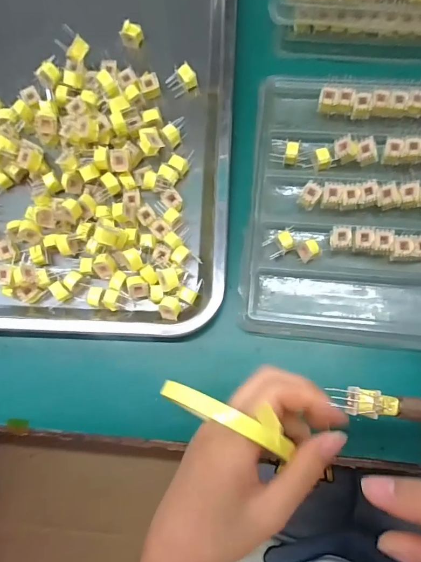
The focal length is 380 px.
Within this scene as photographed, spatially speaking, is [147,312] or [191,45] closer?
[147,312]

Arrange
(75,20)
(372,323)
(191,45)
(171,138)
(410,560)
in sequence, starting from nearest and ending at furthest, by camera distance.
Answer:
1. (410,560)
2. (372,323)
3. (171,138)
4. (191,45)
5. (75,20)

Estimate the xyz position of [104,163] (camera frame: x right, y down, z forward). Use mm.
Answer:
(-85, -87, 328)

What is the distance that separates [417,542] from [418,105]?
0.307m

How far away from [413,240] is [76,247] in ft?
0.871

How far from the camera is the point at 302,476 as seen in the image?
20.1 cm

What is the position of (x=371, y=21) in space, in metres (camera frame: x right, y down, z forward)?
(0.130, -0.200, 0.352)

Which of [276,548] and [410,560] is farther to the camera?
[276,548]

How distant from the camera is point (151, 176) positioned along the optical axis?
0.320 metres

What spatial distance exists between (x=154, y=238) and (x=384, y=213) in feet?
0.604

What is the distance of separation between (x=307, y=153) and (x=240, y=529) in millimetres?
287

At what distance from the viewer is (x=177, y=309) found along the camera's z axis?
11.78 inches

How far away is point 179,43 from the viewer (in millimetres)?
393

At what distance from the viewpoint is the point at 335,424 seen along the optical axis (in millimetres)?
223

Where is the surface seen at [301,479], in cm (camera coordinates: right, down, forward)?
(5.2, 11.6, 20.1)

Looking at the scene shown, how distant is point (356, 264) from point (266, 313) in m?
0.082

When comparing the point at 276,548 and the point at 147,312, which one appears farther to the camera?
the point at 276,548

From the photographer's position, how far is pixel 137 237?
0.322 meters

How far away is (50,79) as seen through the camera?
1.164 ft

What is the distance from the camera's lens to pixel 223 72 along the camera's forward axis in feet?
1.136

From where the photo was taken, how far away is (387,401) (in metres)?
0.176

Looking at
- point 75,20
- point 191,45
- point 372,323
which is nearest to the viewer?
point 372,323

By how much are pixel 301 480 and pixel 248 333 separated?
0.423 ft
